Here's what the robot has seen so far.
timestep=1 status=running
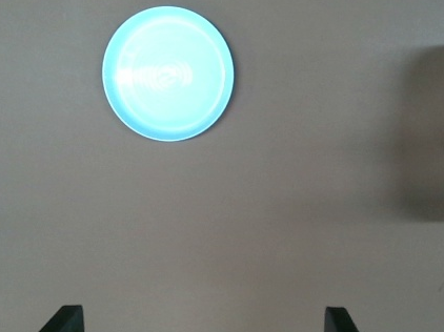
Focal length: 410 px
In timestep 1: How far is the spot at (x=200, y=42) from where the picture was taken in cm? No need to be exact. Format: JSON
{"estimate_cm": 58}

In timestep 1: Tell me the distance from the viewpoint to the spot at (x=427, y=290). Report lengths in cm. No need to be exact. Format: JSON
{"estimate_cm": 63}

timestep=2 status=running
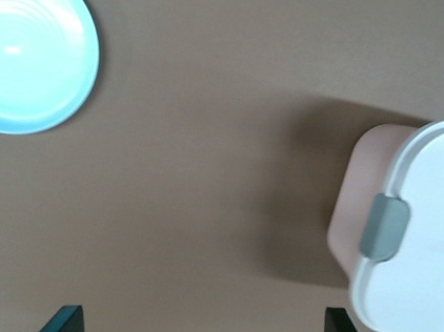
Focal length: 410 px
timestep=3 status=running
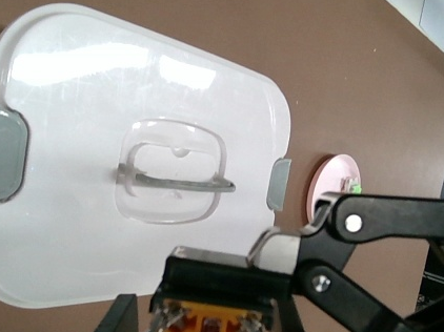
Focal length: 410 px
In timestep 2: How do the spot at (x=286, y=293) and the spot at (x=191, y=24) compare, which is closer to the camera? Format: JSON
{"estimate": "spot at (x=191, y=24)"}

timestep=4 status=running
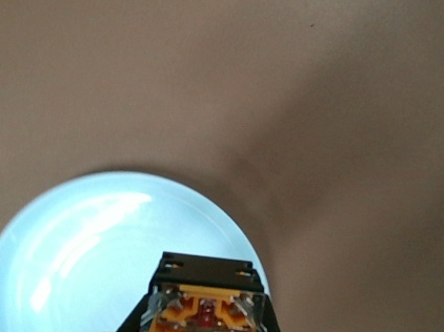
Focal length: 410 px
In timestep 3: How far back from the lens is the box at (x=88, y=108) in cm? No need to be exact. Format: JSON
{"estimate_cm": 32}

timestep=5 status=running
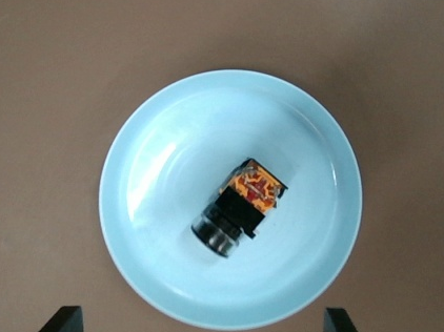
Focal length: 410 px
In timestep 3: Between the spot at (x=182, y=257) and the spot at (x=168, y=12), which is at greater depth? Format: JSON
{"estimate": "spot at (x=168, y=12)"}

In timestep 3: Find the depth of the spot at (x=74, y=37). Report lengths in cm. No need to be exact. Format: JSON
{"estimate_cm": 30}

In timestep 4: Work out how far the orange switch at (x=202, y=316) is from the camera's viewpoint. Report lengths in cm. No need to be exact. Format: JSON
{"estimate_cm": 13}

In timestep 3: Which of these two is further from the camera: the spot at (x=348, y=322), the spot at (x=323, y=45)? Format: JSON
{"estimate": "spot at (x=323, y=45)"}

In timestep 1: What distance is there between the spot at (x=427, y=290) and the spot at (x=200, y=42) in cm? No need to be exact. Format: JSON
{"estimate_cm": 51}

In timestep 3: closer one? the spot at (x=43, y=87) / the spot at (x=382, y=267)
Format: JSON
{"estimate": "spot at (x=43, y=87)"}

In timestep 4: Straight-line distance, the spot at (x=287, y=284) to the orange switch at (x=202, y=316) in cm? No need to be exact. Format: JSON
{"estimate_cm": 17}

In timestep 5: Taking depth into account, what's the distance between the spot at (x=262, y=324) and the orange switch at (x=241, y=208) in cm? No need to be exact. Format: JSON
{"estimate_cm": 9}

